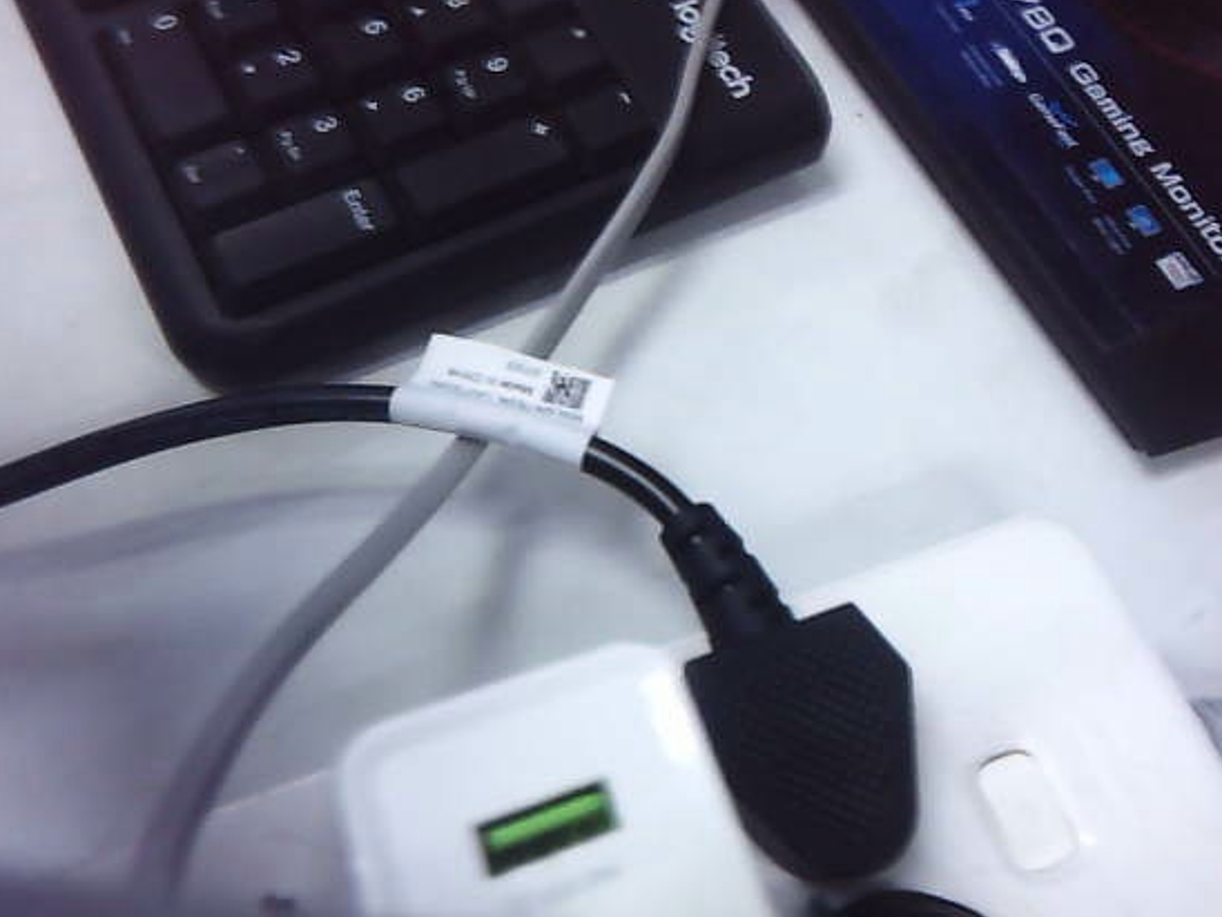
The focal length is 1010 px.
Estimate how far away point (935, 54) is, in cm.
25.2
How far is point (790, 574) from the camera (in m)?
0.206
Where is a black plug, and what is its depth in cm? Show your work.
Location: (803, 701)
Opposite edges: (752, 558), (873, 870)
Apparent size = √((873 - 752)² + (870 - 558)²) = 335 px
True size ≈ 4.8 cm
Distance = focal length · true size / apparent size = 1010 · 4.8 / 335 = 14.5 cm
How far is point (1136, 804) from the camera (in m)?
0.152
